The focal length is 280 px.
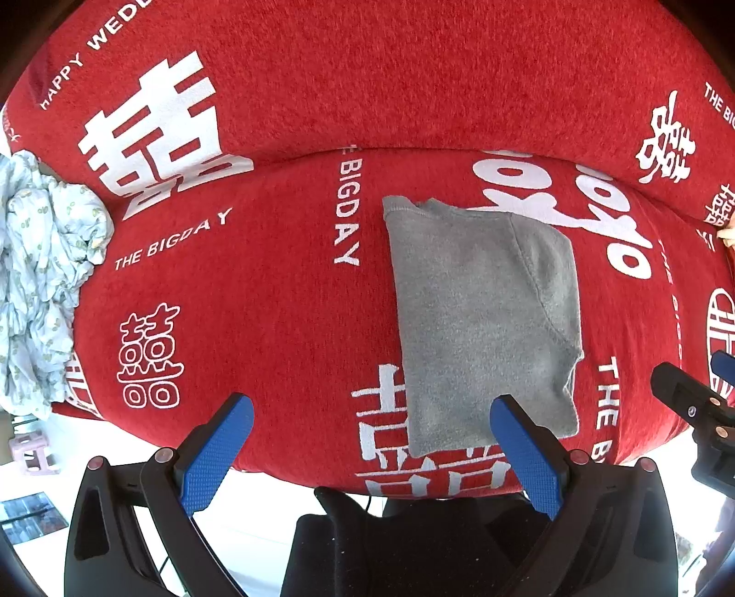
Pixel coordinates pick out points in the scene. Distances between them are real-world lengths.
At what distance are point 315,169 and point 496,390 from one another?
1.321ft

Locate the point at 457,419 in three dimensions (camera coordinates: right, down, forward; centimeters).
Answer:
(9.0, 10.9, 26.8)

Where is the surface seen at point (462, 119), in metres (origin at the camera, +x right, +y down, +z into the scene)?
(0.125, -0.261, 0.304)

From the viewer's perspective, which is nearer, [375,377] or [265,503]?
[375,377]

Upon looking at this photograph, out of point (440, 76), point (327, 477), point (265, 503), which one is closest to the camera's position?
point (440, 76)

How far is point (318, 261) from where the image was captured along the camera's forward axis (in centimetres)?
36.9

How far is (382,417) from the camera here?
12.58 inches

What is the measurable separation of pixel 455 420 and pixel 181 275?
0.45m

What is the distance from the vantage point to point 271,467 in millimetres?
354

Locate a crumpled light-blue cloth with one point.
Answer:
[36, 284]

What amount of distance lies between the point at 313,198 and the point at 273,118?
13.8 cm

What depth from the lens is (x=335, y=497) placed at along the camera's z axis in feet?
1.08

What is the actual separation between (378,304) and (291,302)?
0.12 meters

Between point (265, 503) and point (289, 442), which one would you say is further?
point (265, 503)

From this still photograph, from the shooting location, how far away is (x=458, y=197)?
0.37 metres

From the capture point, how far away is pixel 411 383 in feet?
0.92

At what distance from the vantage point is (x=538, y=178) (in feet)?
1.20

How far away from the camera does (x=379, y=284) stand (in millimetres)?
347
